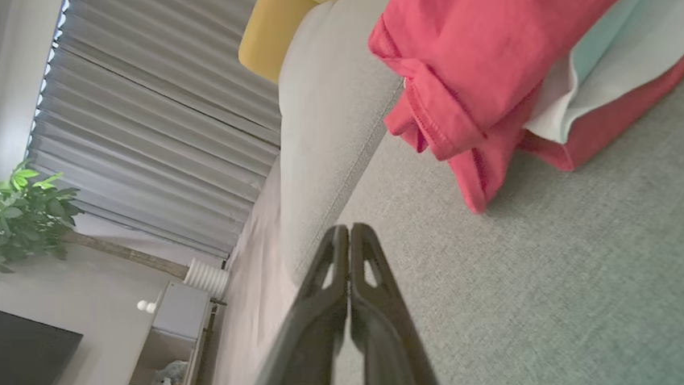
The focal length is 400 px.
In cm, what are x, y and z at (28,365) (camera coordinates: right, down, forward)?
(-184.3, 101.3, 225.9)

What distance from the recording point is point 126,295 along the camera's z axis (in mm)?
3187

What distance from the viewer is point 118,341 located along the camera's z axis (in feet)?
9.195

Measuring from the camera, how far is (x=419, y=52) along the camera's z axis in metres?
0.234

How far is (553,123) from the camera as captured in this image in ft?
0.505

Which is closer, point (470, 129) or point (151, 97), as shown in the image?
point (470, 129)

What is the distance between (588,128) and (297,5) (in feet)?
8.891

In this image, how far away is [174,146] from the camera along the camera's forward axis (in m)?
3.680

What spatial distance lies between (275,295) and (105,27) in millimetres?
2761

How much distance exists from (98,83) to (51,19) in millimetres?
562

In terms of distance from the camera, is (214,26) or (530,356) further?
(214,26)

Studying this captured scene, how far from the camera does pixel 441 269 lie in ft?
0.715

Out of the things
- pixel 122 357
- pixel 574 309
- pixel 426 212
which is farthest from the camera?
pixel 122 357

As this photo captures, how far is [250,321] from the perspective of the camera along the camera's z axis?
7.239 feet

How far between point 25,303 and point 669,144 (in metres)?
3.540

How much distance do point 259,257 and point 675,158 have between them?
107.46 inches

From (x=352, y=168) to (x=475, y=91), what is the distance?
16.71 inches

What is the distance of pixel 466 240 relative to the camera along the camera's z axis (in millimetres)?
209

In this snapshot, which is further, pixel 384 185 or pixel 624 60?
pixel 384 185

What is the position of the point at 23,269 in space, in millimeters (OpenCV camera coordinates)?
(-2395, 576, 2934)

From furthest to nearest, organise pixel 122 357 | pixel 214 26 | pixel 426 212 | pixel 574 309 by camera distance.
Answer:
pixel 214 26 > pixel 122 357 > pixel 426 212 > pixel 574 309

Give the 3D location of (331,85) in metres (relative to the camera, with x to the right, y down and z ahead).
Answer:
(-0.021, -0.214, 0.809)

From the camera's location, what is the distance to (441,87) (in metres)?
0.180
